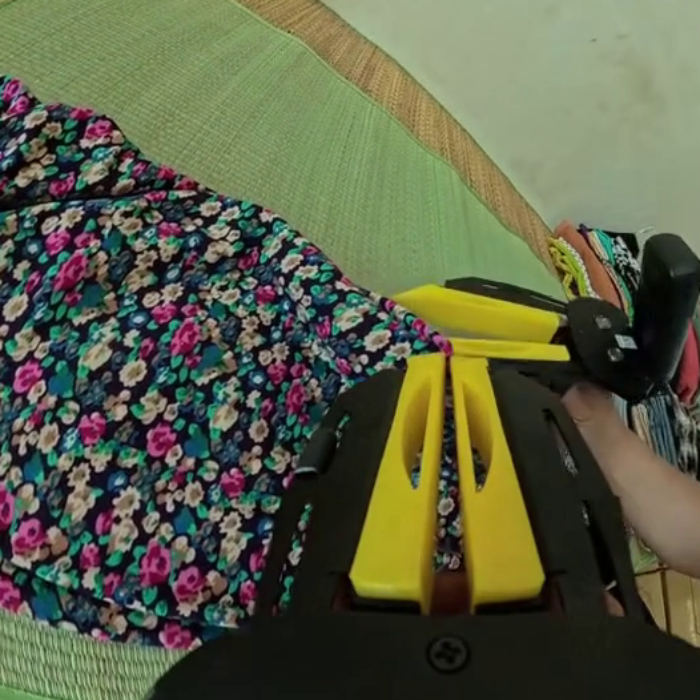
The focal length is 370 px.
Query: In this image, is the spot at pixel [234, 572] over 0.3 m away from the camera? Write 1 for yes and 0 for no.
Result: 0
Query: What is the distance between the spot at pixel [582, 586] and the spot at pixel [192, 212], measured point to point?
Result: 0.351 m
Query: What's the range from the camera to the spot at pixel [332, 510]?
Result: 0.076 m
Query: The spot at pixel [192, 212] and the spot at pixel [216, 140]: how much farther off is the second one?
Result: 0.112 m
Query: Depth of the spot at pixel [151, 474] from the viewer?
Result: 0.229 m
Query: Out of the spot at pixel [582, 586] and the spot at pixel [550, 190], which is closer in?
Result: the spot at pixel [582, 586]
